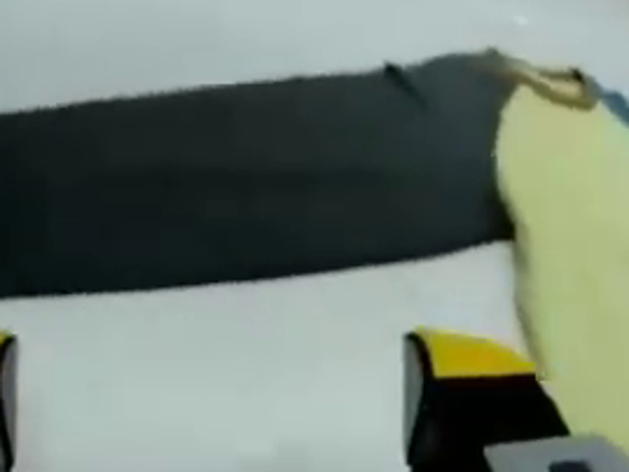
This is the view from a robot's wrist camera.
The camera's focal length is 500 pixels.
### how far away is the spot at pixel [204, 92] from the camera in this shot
25.6 cm.

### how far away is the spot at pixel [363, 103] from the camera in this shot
29.4 cm.

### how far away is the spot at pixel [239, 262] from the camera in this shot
19.6 cm.

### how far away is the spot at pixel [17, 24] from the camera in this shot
24.4 cm.

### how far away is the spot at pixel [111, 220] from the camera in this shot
18.6 cm.

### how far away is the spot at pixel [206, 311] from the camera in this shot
17.8 cm.

